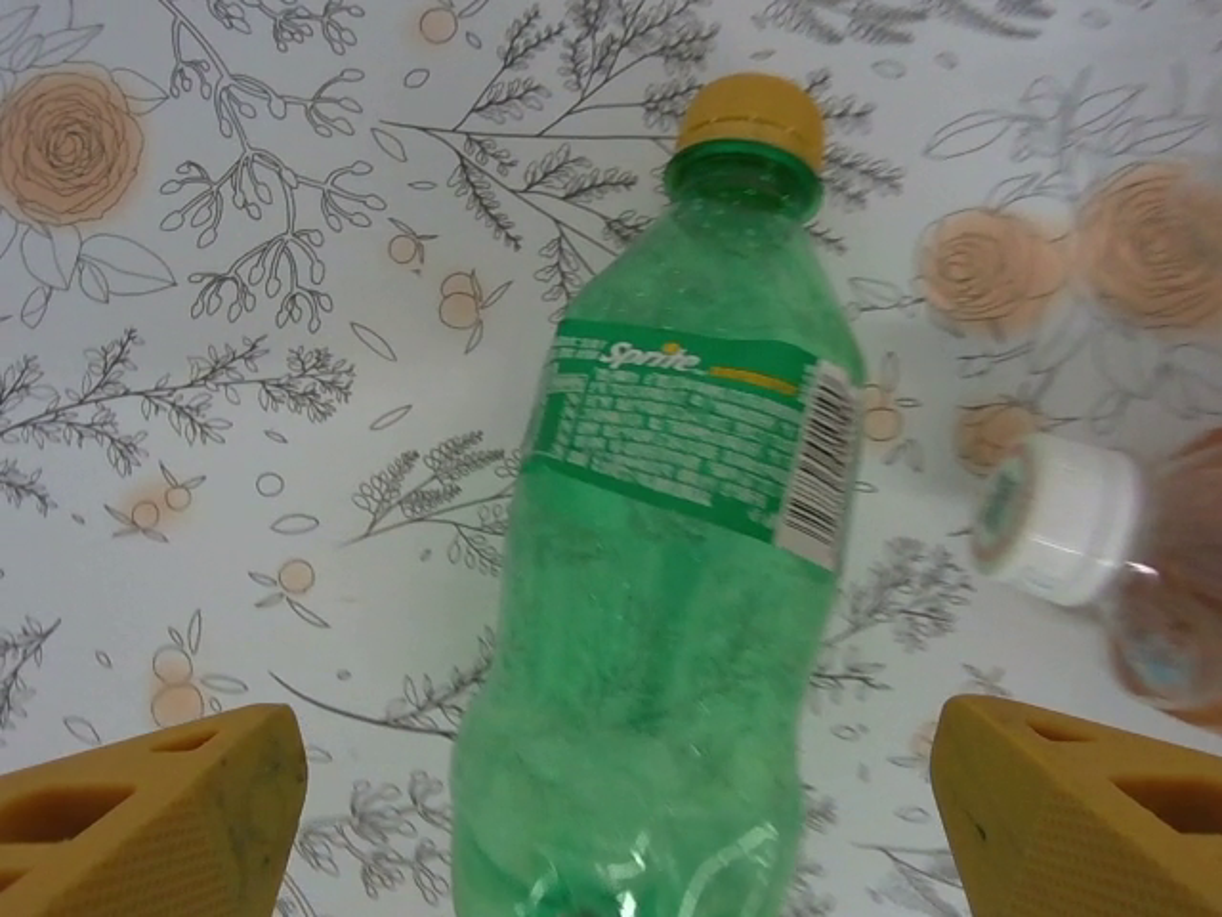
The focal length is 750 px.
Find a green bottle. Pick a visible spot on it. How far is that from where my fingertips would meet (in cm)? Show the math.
Where the fingertips would meet: pixel (618, 738), depth: about 9.3 cm
Green bottle: pixel (661, 574), depth: about 11.4 cm
Ahead = object depth - fingertip depth = 11.4 - 9.3 = 2.1 cm
Right of the fingertips: about 0.7 cm
Down from the fingertips: about -1.8 cm
Straight-line distance = sqrt(ahead^2 + right^2 + down^2) = sqrt(2.1^2 + 0.7^2 + (-1.8)^2) = 2.9 cm
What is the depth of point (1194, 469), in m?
0.140
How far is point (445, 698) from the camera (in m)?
0.175
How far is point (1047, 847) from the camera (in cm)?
7.1
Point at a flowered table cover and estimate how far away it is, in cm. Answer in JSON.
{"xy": [230, 383], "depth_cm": 18.0}
